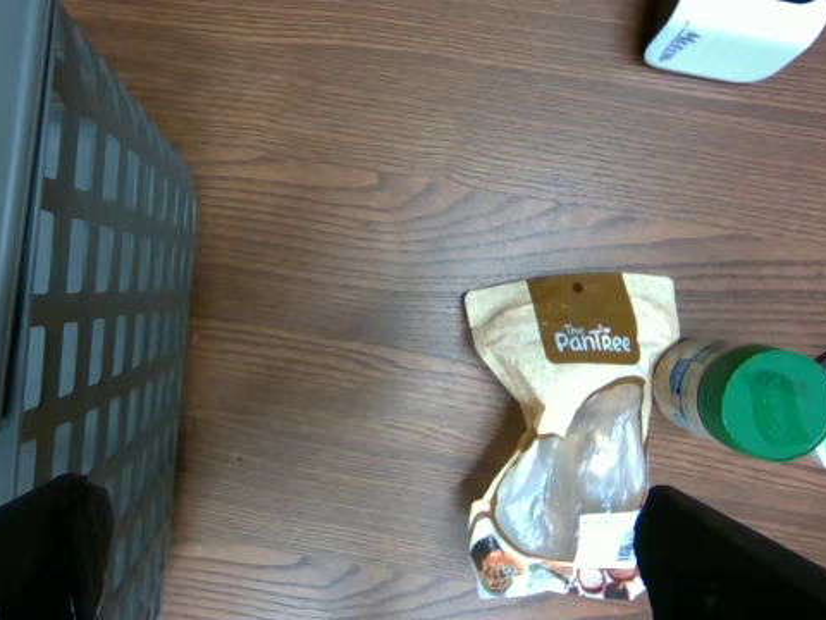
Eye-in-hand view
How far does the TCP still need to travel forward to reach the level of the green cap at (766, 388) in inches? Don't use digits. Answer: Eight inches.
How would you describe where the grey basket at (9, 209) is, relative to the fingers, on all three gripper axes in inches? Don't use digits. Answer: Three inches left, one inch up, two inches forward.
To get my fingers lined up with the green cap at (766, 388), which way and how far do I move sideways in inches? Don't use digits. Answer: Nine inches right.
